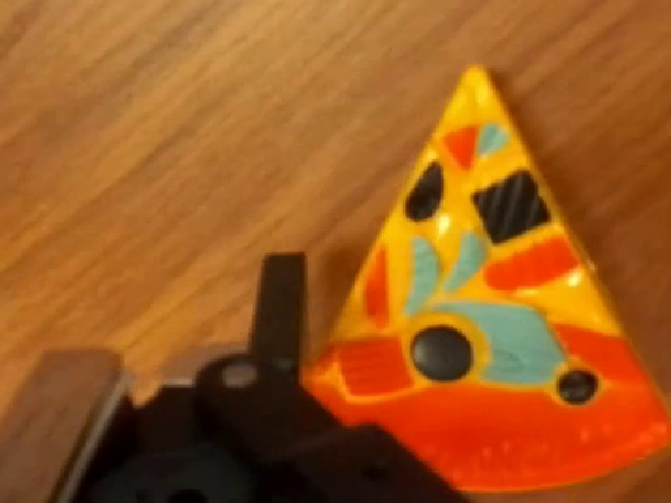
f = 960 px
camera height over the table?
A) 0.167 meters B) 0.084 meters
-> A
